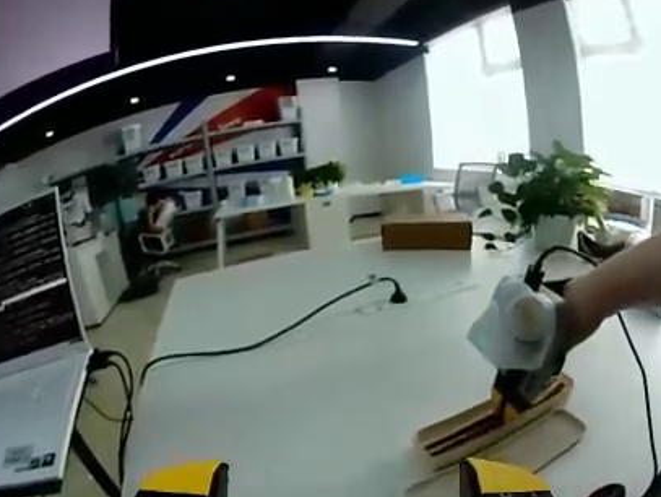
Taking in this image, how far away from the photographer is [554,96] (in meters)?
2.511

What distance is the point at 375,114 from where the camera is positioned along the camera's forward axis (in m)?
6.262

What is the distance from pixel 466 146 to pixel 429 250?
360.0 cm

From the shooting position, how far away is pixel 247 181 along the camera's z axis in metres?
5.731

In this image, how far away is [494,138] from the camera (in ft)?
11.783

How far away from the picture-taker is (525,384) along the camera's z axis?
0.297 metres

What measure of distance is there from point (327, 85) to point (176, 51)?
111.37 inches

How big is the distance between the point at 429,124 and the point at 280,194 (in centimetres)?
267.5

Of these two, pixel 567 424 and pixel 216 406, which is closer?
pixel 567 424

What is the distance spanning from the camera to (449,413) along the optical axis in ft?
1.239

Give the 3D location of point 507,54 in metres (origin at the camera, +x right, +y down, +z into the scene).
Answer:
(1.894, -2.310, 3.073)

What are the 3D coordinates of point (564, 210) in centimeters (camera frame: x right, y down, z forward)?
(73.8, -15.5, 91.6)

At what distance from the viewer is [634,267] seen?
21.8cm

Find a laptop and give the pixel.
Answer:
(4, 353)

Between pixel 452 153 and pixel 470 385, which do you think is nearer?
pixel 470 385

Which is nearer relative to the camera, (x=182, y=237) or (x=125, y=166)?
(x=125, y=166)

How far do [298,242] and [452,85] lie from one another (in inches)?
121.56

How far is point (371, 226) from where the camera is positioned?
190.62 inches
